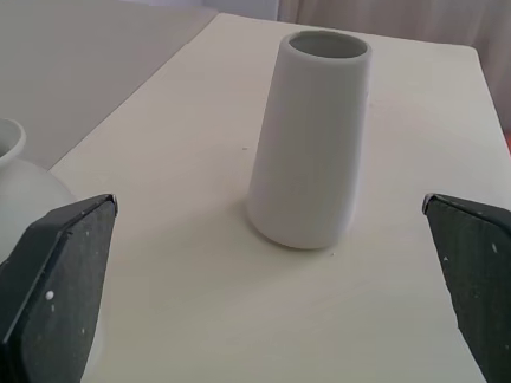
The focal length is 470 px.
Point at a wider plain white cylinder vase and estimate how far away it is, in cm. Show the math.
Location: (304, 179)
Endpoints: (292, 247), (334, 34)
Span in the image = sqrt((334 - 292)^2 + (247 - 34)^2) = 217 px
True span ≈ 14.6 cm
Distance = focal length * true span / span in the image = 470 * 14.6 / 217 = 31.6 cm
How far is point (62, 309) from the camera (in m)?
0.071
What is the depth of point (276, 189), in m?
0.310
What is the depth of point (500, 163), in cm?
43.2
